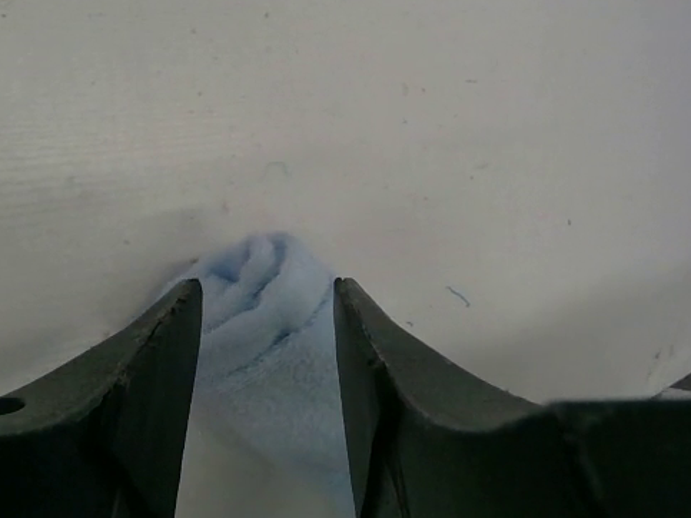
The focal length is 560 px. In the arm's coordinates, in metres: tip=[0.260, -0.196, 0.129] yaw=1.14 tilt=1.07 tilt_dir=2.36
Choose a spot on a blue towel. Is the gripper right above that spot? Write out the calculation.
Blue towel: at (266, 382)
Going straight down, the gripper lands at: (137, 278)
Gap right in the image ≈ 0.050 m
Gap up in the image ≈ -0.045 m
Image right, in the arm's axes = (cos(yaw), sin(yaw)) = (cos(1.14), sin(1.14)) = (0.418, 0.909)
Image up, in the arm's axes = (-sin(yaw), cos(yaw)) = (-0.909, 0.418)
Move = gap right × image right + gap up × image up = 0.050 × (0.418, 0.909) + (-0.045) × (-0.909, 0.418) = (0.062, 0.027) m
Target = tip + move = (0.260, -0.196) + (0.062, 0.027) = (0.322, -0.169) m
Distance to move = √(0.062² + 0.027²) = 0.068 m
Lined up (within 0.02 m)? 0.068 ≥ 0.02, so no
